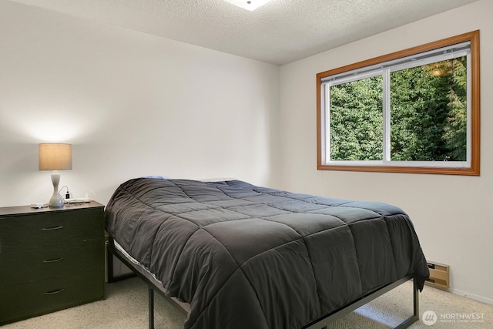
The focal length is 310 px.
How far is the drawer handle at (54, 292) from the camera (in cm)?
225.0
